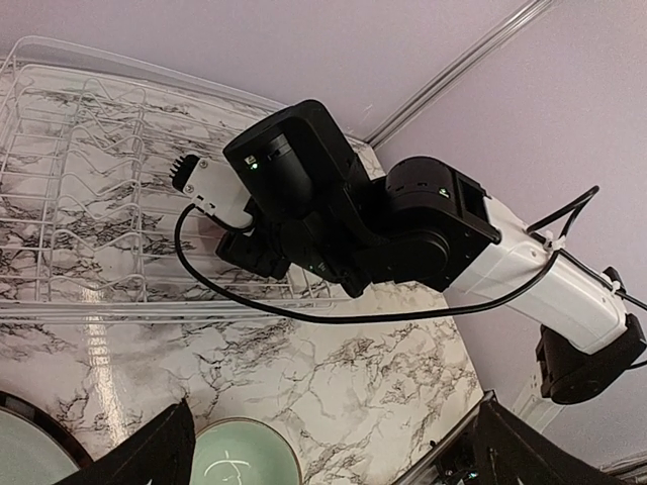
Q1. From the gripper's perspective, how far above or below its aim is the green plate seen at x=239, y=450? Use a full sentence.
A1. The end-effector-frame vertical offset from the gripper line to the green plate seen at x=239, y=450 comes out to 0.192 meters down.

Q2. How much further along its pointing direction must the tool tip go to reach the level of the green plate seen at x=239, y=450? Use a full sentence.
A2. The fingertips would draw level with the green plate seen at x=239, y=450 after a forward move of 0.105 meters.

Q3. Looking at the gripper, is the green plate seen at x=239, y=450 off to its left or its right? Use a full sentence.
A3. The green plate seen at x=239, y=450 lies to the gripper's left.

